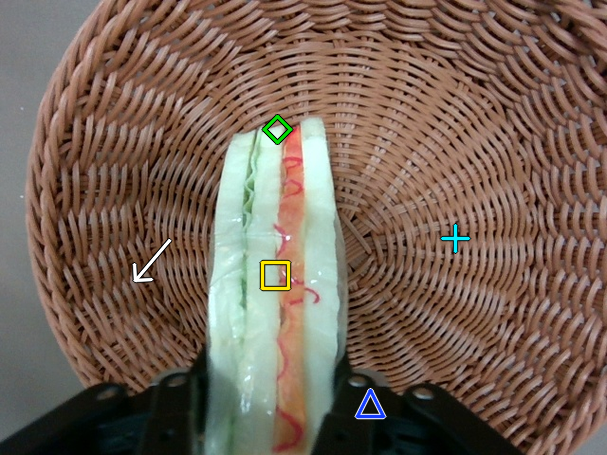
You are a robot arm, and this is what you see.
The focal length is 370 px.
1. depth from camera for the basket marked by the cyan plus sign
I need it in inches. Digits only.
7.8
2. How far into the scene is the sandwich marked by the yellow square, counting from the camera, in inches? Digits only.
5.3
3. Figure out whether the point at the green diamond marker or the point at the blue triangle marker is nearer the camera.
point at the blue triangle marker
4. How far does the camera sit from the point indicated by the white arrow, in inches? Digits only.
8.4
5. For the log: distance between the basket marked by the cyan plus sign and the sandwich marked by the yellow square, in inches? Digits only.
4.4
